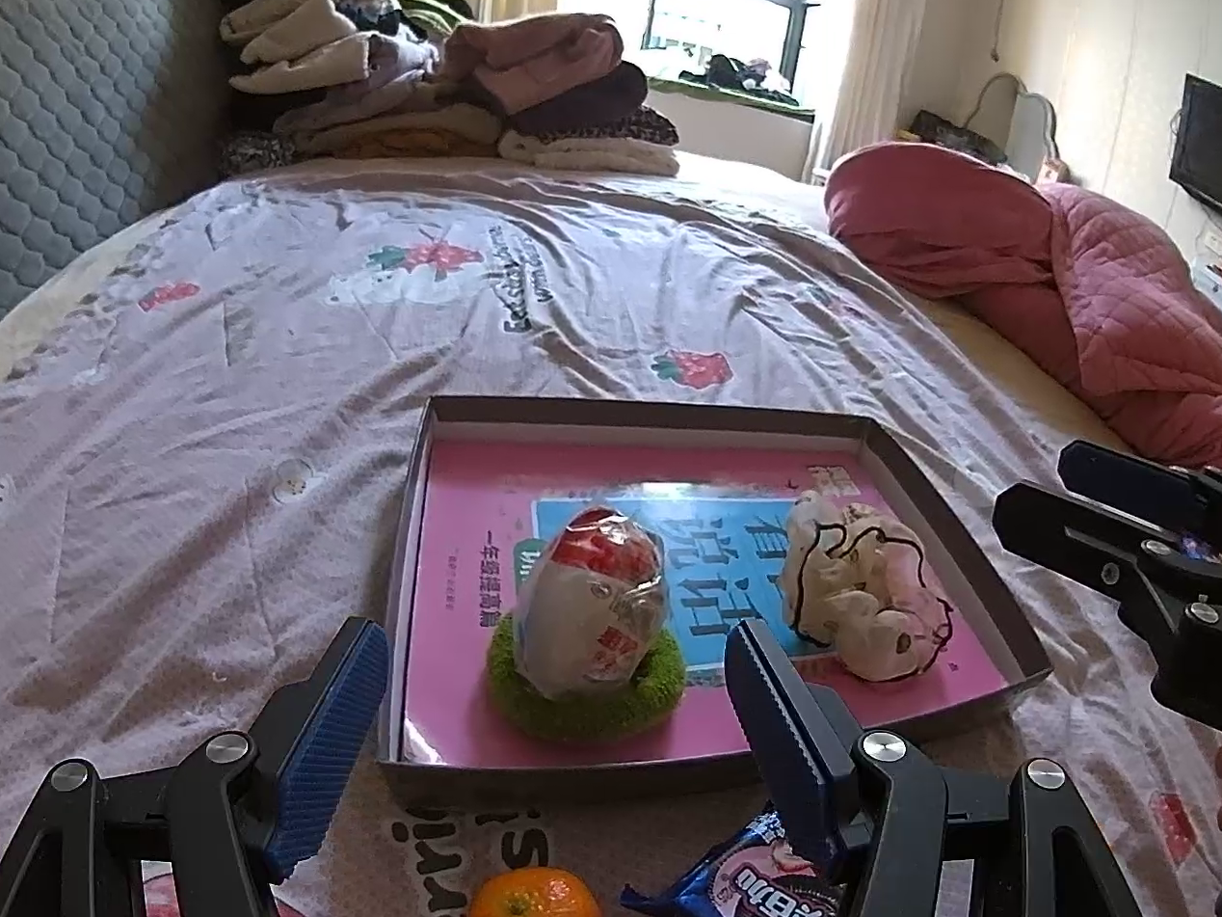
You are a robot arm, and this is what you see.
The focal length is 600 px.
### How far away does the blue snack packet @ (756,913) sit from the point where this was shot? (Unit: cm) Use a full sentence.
The blue snack packet @ (756,913) has a depth from the camera of 13.8cm.

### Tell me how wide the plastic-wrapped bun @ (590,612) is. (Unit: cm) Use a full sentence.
In reality, the plastic-wrapped bun @ (590,612) is 4.9cm wide.

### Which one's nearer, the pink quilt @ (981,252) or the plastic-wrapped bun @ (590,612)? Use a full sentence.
Between the pink quilt @ (981,252) and the plastic-wrapped bun @ (590,612), the one more in the foreground is the plastic-wrapped bun.

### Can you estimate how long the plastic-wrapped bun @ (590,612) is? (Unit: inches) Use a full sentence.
The longest side of the plastic-wrapped bun @ (590,612) is approximately 2.7in.

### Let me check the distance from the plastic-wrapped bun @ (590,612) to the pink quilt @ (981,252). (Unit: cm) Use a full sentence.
Taking depth into account, the plastic-wrapped bun @ (590,612) and the pink quilt @ (981,252) are 87.2cm apart.

